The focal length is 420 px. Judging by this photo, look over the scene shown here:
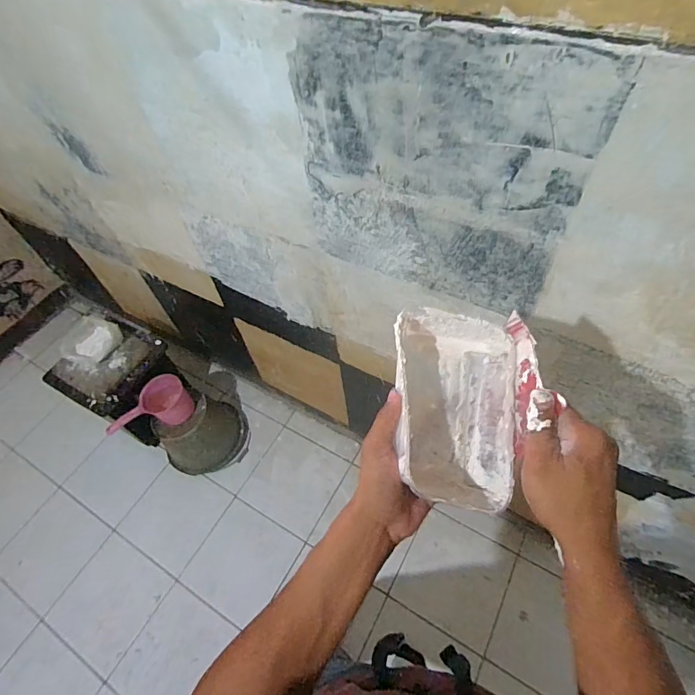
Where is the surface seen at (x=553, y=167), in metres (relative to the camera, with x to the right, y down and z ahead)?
(0.235, -0.205, 0.483)

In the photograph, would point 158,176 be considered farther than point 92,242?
No

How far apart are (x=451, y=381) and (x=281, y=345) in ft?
3.484

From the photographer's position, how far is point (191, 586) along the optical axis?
1346mm

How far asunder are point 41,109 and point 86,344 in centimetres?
69.1

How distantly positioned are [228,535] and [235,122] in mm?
1270

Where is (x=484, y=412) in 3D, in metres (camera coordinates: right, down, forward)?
(0.140, 0.066, 0.431)

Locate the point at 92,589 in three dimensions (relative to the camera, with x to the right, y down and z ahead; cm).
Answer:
(-82.1, 78.0, 136.6)

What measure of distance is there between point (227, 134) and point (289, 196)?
14.0 centimetres

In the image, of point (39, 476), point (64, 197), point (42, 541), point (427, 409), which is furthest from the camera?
point (39, 476)

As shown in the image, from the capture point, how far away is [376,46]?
1.579ft

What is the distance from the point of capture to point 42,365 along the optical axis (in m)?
1.985

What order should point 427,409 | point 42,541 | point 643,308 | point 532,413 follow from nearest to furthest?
1. point 532,413
2. point 427,409
3. point 643,308
4. point 42,541

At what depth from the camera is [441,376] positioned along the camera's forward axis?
16.97 inches

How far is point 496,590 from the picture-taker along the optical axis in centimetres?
129.1

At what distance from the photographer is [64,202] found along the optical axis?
131.1cm

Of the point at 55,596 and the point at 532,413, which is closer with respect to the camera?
the point at 532,413

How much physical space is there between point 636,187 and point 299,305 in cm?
73.6

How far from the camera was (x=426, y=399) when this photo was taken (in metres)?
0.419

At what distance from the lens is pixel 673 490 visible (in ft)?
2.681

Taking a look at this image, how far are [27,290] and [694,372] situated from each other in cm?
242.7

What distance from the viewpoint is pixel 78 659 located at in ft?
4.081

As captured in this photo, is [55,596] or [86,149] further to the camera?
[55,596]
